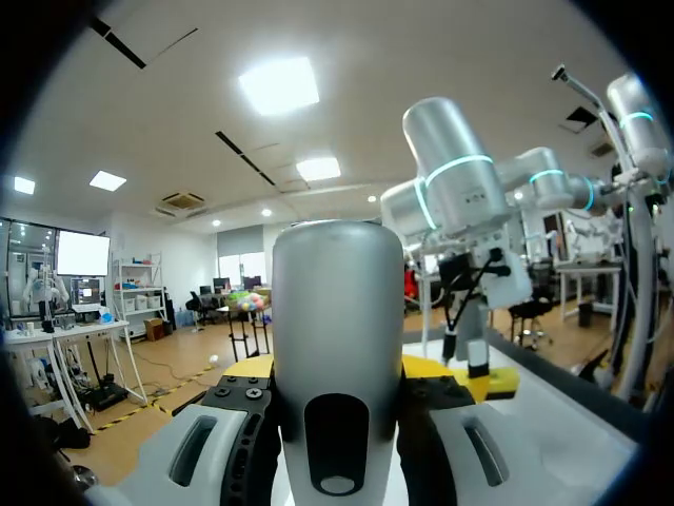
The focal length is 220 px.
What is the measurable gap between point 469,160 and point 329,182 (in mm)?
3854

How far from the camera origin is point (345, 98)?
1753mm

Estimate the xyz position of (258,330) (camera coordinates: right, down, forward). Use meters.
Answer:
(-1.523, 1.268, 3.724)

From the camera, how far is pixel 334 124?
2.19 meters

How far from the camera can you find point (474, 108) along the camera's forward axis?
1.73 metres

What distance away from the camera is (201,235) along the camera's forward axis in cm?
501.1

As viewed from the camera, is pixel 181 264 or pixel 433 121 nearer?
pixel 433 121

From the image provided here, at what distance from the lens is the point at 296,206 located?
15.037ft

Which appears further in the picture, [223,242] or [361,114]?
[223,242]

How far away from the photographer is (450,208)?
0.23 m

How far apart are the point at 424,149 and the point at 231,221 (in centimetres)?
538.9

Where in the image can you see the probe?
(337, 328)

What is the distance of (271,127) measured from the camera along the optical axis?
6.692 ft

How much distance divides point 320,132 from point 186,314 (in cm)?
483.4

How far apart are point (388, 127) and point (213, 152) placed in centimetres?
217.1

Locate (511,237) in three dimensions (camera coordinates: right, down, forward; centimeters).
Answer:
(386.7, -52.7, 402.9)

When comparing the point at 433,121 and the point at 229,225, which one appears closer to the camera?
the point at 433,121

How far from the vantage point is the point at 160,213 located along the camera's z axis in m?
3.43
